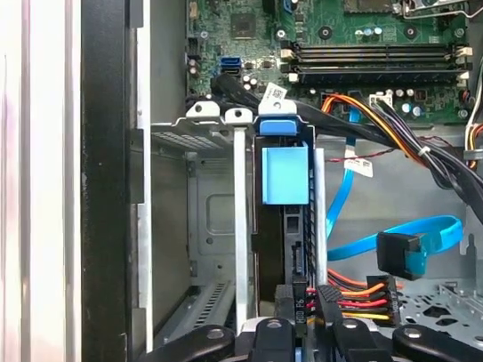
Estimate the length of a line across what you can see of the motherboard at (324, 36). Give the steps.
Actual size ≈ 24.4 cm
Edges: (187, 36), (466, 36)
Size in pixels = 466 - 187 = 279 px
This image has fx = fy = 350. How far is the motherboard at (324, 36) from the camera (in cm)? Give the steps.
Depth = focal length * actual size / size in pixels = 350 * 24.4 / 279 = 30.6 cm
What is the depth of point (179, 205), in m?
0.28
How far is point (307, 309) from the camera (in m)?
0.15
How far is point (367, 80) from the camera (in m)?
0.29
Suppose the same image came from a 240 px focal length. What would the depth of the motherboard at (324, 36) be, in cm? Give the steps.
Depth = focal length * actual size / size in pixels = 240 * 24.4 / 279 = 21.0 cm
